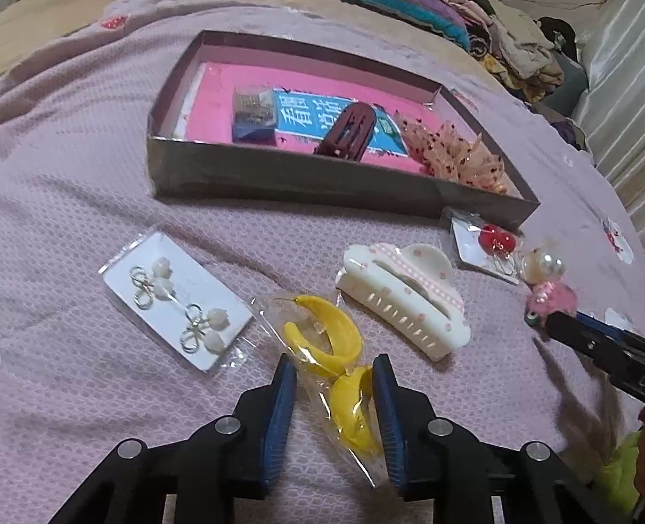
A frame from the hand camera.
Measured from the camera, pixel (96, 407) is 0.101 metres away.
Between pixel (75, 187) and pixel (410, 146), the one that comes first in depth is pixel (75, 187).
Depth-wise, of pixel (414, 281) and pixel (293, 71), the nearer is pixel (414, 281).
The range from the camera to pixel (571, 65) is 1.294 metres.
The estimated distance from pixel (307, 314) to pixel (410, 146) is 0.212 metres.
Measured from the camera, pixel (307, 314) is 0.150 metres away.
